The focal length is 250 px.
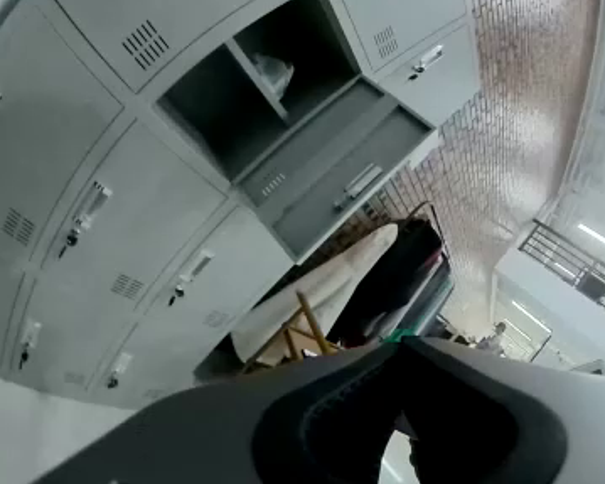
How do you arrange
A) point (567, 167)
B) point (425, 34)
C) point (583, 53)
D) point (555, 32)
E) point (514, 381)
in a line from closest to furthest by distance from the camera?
point (514, 381) < point (425, 34) < point (555, 32) < point (583, 53) < point (567, 167)

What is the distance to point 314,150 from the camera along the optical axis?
0.578m

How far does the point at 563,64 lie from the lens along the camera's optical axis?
4.404 ft

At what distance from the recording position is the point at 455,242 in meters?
2.319

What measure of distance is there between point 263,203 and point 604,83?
483.0cm

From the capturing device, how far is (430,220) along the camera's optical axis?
144.2 centimetres

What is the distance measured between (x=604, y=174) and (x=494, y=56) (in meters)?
4.128

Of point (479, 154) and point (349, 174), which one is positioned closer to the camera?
point (349, 174)

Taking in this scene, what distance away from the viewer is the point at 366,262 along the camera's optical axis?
4.080ft

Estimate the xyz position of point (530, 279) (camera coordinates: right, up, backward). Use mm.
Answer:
(3870, -774, -3244)

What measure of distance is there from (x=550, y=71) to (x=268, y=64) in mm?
2770

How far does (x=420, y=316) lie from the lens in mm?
1588

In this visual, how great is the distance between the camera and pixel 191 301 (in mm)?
781

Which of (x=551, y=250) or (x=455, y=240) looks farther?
(x=551, y=250)

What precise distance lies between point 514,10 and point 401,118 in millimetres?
1701

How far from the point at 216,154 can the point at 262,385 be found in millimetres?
772

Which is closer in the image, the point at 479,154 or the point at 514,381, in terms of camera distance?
the point at 514,381

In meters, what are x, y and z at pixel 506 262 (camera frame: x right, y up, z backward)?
(3.537, -0.447, -3.528)

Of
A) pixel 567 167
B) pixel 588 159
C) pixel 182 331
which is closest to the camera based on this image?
pixel 182 331

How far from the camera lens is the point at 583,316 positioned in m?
2.466

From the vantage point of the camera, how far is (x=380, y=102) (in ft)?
1.744

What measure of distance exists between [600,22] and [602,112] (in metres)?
1.494

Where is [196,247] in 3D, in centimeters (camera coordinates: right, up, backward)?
(-27.5, -1.5, -68.9)
